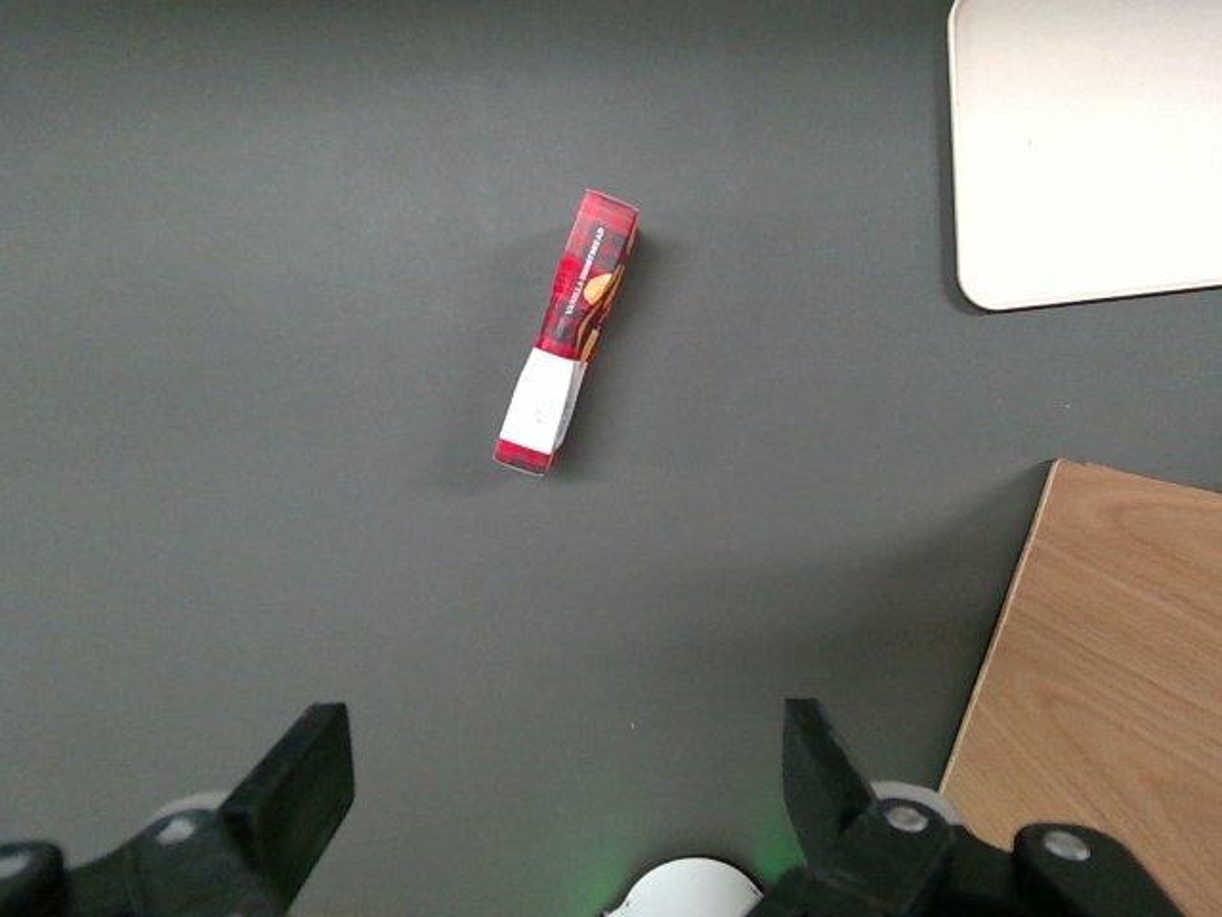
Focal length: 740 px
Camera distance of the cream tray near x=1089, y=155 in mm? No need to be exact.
616 millimeters
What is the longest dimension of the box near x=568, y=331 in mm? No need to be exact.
213 millimeters
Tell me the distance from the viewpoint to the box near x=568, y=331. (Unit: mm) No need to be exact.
549 millimeters
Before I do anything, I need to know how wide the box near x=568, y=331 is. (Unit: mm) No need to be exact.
43 millimeters
